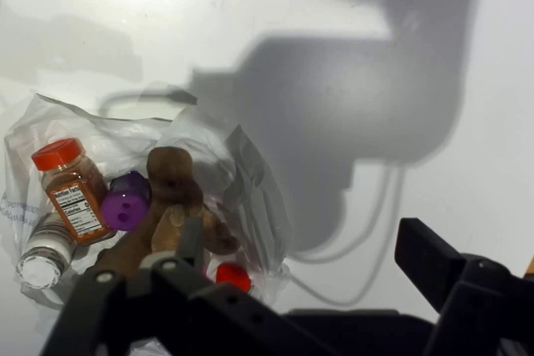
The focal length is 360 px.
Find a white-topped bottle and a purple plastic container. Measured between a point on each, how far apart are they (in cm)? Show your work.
White-topped bottle: at (48, 254), depth ≈ 34.0 cm
Purple plastic container: at (127, 202), depth ≈ 34.9 cm
Offset in the image plane ≈ 8.6 cm
Depth offset = 34.9 − 34.0 = 0.9 cm
Distance = √(offset in the image plane² + depth offset²) = √(8.6² + 0.9²) = 8.6 cm
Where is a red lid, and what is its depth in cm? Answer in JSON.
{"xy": [58, 153], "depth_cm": 34.0}
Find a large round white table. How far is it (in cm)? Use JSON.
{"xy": [508, 148], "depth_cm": 43.6}
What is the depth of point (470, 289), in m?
0.096
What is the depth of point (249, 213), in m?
0.374
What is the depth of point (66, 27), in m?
0.336
